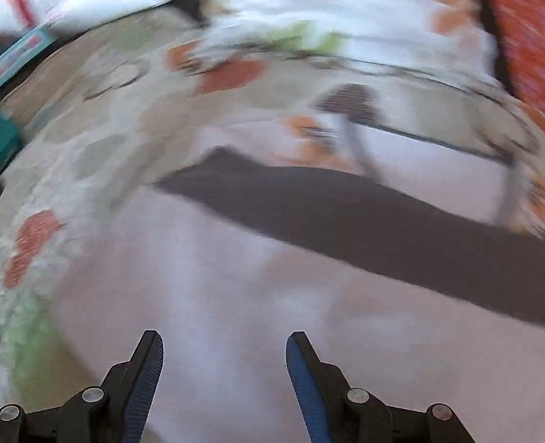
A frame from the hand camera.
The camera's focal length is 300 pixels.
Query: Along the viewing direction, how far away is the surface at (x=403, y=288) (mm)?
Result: 173 mm
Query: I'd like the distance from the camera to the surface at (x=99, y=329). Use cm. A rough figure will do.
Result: 17 cm
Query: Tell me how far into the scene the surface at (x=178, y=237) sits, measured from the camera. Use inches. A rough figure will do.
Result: 8 in
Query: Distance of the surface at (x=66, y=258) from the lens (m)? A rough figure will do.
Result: 0.20 m
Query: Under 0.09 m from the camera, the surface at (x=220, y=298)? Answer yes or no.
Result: no
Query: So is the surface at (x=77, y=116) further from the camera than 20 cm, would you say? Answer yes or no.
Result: yes
